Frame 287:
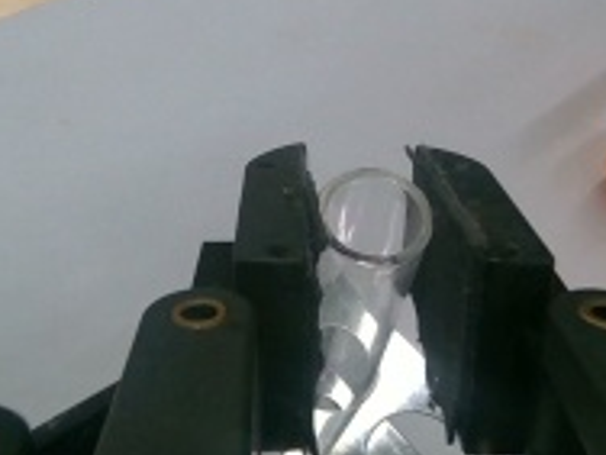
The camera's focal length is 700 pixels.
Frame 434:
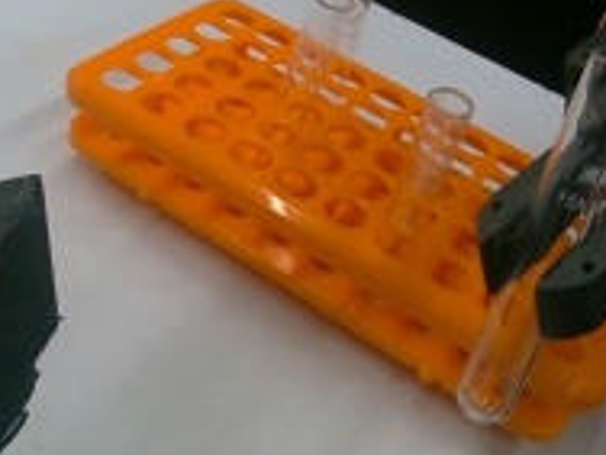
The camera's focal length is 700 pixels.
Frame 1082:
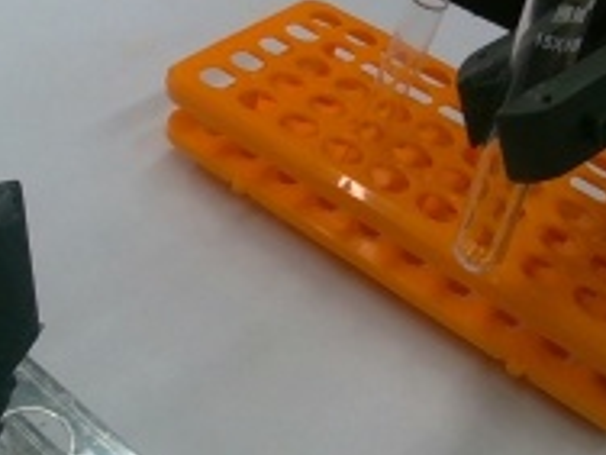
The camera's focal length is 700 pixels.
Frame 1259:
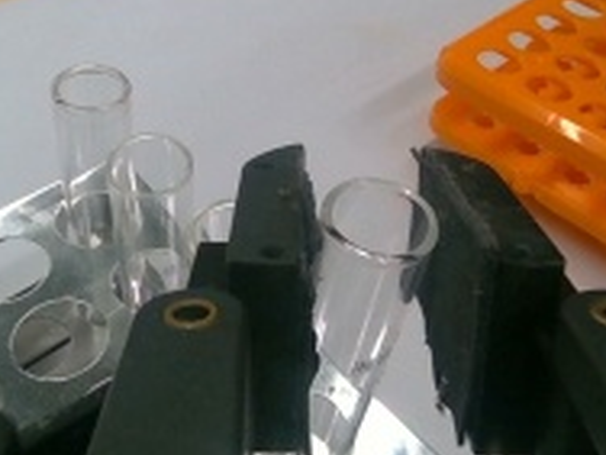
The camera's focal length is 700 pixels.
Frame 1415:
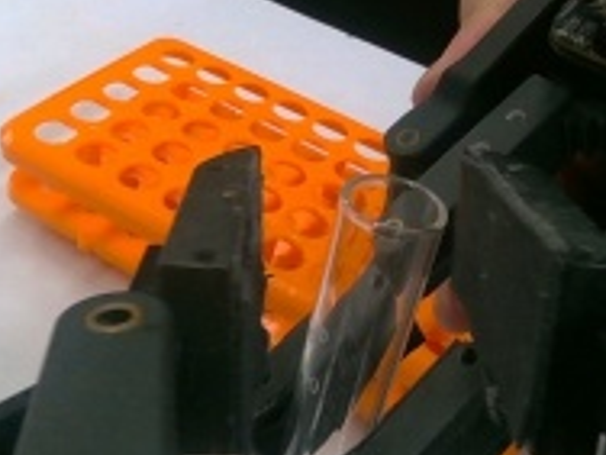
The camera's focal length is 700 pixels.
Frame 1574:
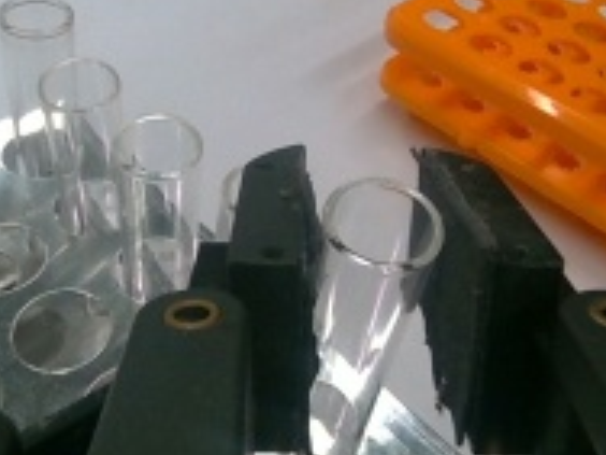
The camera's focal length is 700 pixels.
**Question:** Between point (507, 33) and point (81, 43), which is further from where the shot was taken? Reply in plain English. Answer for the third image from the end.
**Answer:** That's point (81, 43).

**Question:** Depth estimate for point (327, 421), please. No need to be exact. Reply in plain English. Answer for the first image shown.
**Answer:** It's roughly 10 centimetres from the lens.

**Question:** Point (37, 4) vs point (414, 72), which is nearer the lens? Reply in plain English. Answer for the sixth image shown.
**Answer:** Point (37, 4).

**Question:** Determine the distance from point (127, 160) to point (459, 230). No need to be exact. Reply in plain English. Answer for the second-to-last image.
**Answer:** Somewhere around 21 centimetres.

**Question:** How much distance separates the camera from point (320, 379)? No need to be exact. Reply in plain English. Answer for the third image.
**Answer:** 26 centimetres from the camera.

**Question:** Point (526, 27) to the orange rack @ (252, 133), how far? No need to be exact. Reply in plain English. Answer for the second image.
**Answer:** About 88 centimetres, straight-line.

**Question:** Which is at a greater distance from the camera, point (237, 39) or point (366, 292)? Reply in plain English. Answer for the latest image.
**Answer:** Point (237, 39) sits farther back.

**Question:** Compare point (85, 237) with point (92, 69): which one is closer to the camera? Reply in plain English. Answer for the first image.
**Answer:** Going with point (85, 237).

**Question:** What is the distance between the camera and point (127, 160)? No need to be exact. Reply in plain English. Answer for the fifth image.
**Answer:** The camera is 29 centimetres from point (127, 160).

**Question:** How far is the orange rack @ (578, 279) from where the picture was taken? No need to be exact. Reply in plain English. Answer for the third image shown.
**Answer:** The camera is 26 centimetres from the orange rack @ (578, 279).

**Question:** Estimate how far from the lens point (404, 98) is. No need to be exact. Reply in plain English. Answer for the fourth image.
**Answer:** The depth is 33 centimetres.

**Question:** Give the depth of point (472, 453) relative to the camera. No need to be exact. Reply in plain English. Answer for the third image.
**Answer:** 26 centimetres.

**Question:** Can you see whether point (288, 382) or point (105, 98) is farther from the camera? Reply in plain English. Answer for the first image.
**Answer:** Point (105, 98), I'd say.

